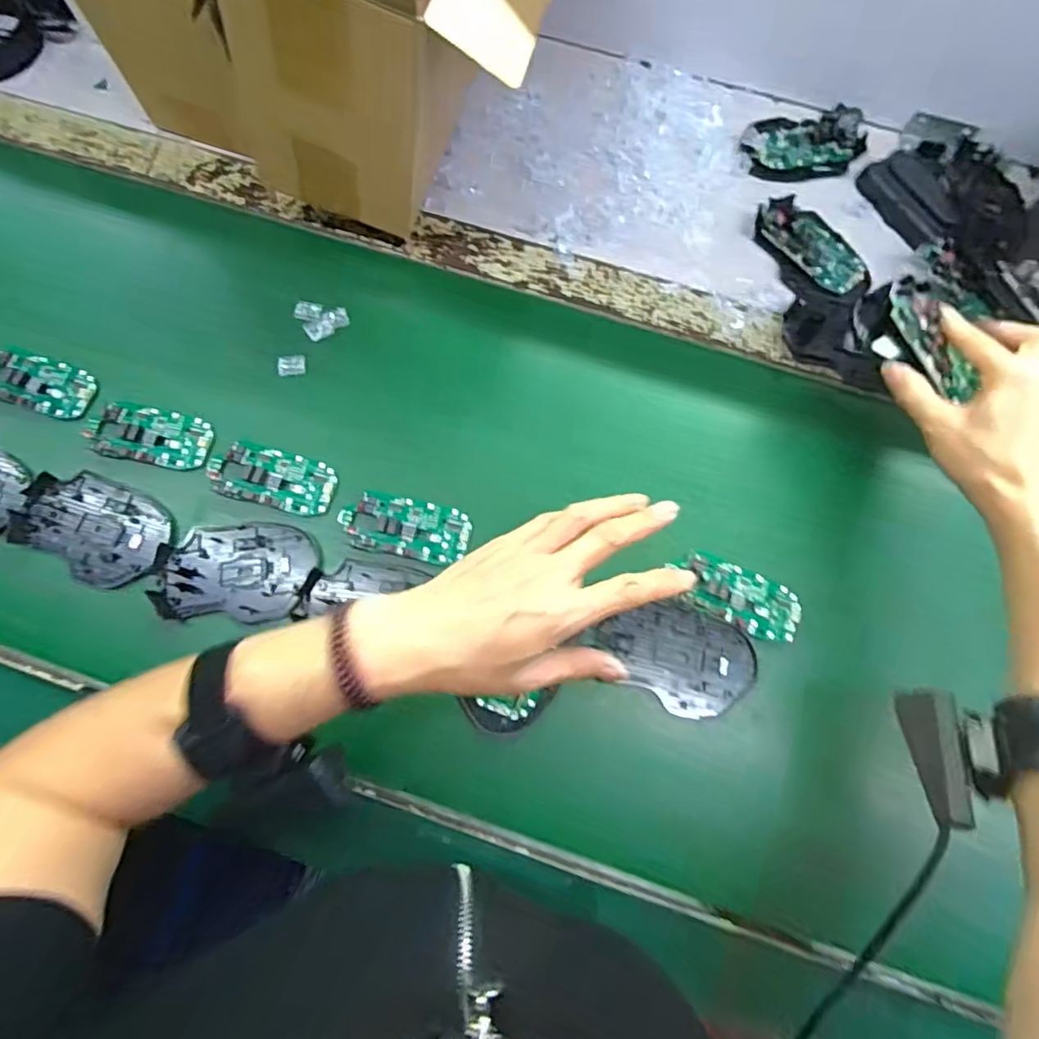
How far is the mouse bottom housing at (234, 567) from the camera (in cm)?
41.9
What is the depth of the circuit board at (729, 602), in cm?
42.1
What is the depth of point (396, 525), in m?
0.427
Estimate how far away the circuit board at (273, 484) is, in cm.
43.7
